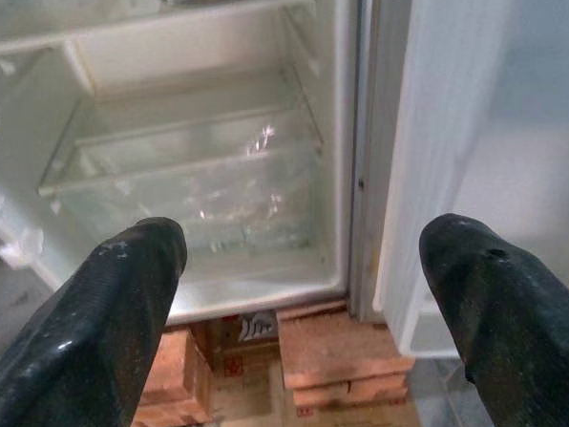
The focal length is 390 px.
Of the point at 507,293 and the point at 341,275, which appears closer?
the point at 507,293

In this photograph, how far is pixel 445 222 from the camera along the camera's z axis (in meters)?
0.10

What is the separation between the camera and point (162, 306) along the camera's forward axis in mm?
85

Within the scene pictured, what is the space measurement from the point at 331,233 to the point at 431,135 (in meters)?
0.29

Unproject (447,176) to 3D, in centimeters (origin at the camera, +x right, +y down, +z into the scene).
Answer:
(11.9, -2.7, 28.7)

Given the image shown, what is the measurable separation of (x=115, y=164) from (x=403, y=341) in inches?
20.26

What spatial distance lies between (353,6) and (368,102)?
8.1 cm

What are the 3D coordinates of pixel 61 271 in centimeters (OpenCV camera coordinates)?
(-31.0, 8.1, 53.2)

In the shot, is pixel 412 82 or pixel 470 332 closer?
pixel 470 332

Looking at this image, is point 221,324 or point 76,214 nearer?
point 76,214

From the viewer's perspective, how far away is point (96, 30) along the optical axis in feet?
1.26

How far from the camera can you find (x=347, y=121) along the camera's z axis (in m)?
0.40

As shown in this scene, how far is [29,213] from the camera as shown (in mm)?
481

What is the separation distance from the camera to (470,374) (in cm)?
7.9

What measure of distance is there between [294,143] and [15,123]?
35.3 cm

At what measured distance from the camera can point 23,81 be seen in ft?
1.68

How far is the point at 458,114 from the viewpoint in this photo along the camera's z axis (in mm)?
252

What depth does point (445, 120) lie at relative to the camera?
269 millimetres

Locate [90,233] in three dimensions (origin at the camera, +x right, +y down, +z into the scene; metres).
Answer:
(-0.298, 0.031, 0.588)

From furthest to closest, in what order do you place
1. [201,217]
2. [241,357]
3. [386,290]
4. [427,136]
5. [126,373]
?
[241,357]
[201,217]
[386,290]
[427,136]
[126,373]

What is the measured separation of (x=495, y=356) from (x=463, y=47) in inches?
8.38

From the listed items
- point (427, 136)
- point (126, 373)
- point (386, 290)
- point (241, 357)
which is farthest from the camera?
point (241, 357)

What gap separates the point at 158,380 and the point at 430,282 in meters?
0.61
